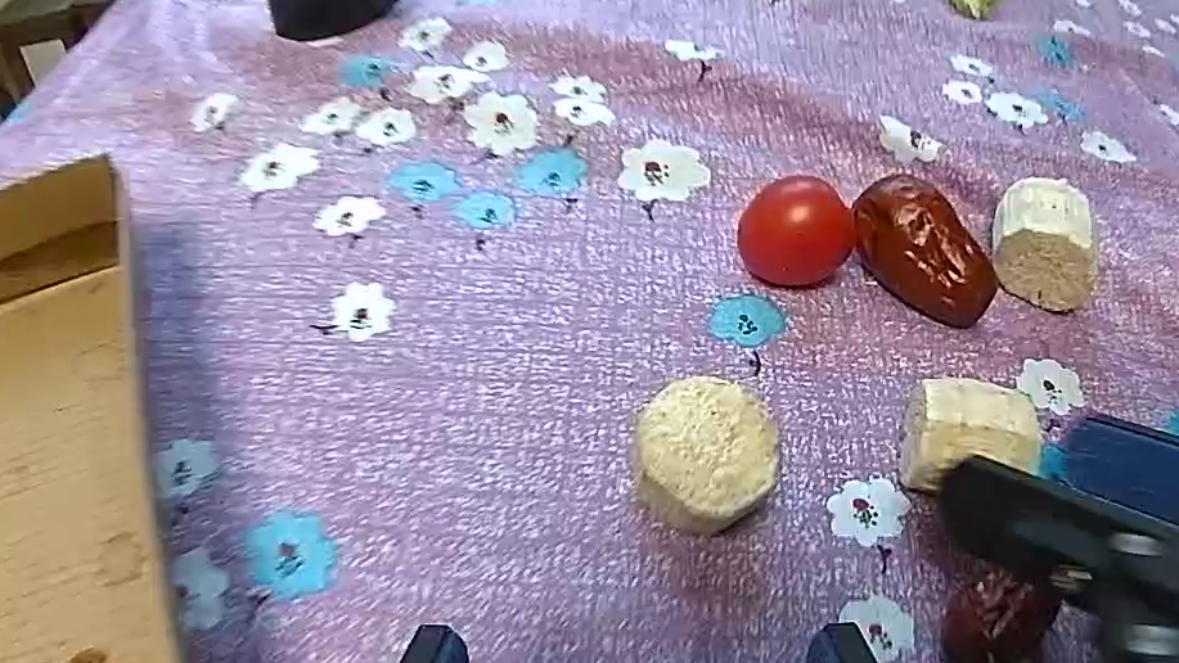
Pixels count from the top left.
(1) Which side of the image, right or left, is nearer to the dried red date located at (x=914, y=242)?
Solution: Right.
(2) If this image had been mistakenly mirrored left-to-right, on which side of the tan round chunk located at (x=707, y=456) would the dried red date appear, right or left?
Solution: Left.
(3) When handing tools across in bottom-to-top image order, which of the tan round chunk or the red tomato located at (x=792, y=224) passes over last?
Solution: The red tomato.
